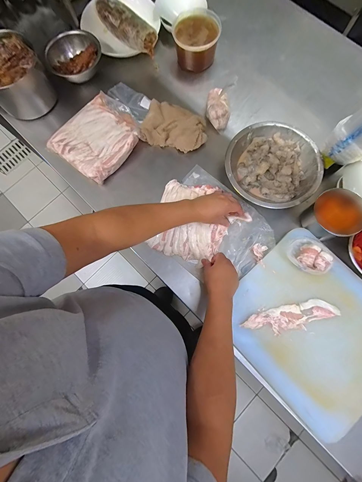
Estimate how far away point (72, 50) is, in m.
0.66
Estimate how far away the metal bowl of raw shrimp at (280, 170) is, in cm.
62.1
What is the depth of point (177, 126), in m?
0.63
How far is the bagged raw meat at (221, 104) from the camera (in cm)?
63.4
